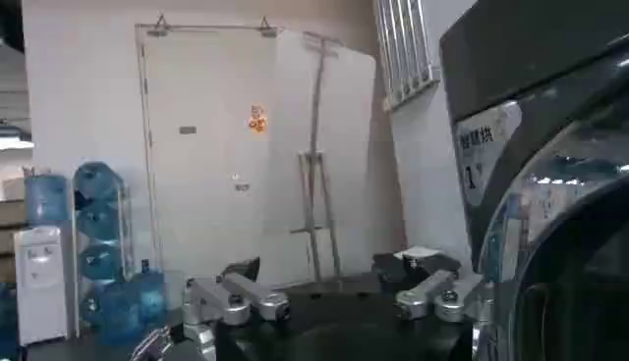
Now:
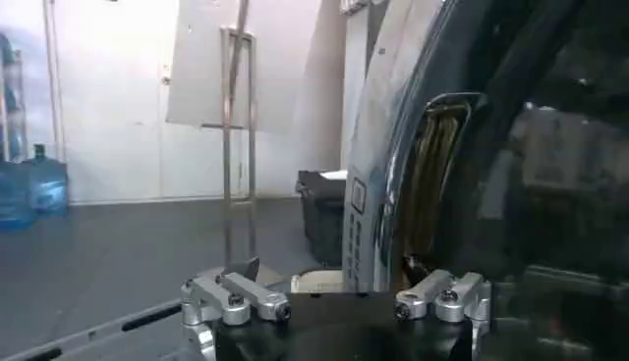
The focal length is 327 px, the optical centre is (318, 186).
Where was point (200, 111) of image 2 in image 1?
[290, 221]
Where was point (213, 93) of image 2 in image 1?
[298, 205]
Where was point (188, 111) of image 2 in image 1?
[280, 223]
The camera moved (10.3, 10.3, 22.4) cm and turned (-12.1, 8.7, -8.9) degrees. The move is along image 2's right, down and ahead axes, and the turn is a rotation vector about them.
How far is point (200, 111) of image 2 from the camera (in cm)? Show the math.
Same point in image 1: (290, 221)
Lens distortion: small
With the camera's turn undone = (290, 221) rotated by (12.1, -8.7, 8.9) degrees = (239, 143)
Shift in x = 239 - 200 = 39 px
Pixels from centre = 239 - 318 = -79 px
Depth = (focal length * move right - pixels from centre * move ahead) / shift = (327 * 10.3 - (-79) * 22.4) / 39 = (3368.1 - (-1769.6)) / 39 = 5137.7 / 39 = 131.7 cm
